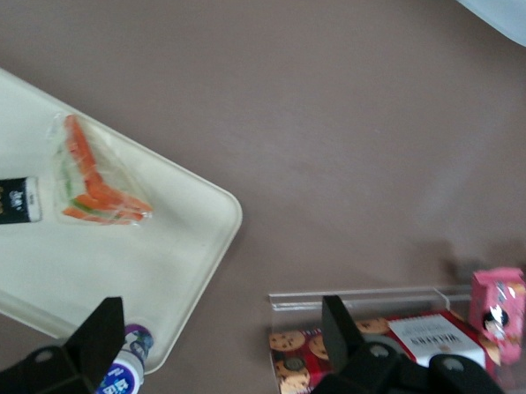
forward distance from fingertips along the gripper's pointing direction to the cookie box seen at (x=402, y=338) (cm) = 21.3
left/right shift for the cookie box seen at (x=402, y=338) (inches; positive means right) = 7.3
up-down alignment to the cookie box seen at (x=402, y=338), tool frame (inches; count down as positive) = 6.0
